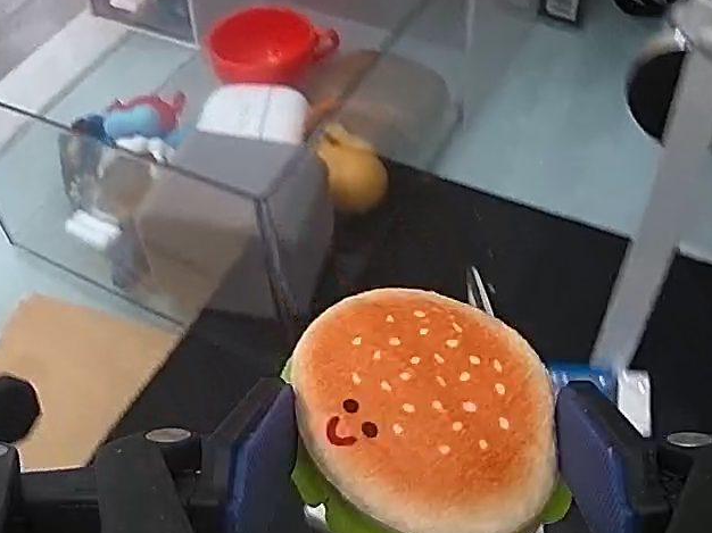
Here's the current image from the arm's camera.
Raising the minimum range of a depth filter until one of the burger plush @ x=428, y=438 or the red cup is dropped, which goes first?
the burger plush

If a sideways scanning beam hits the red cup after the burger plush, is it travelling toward the right or left?
left

With a gradient filter shading the upper part of the frame, which of the red cup or the burger plush receives heavier shading?
the red cup

If an ultrasonic sensor beside the lens pinged both, which echo would return first: the red cup or the burger plush?
the burger plush

For a person standing opposite the camera and facing it, which side of the burger plush is the red cup on from their point of view, right or left?
right

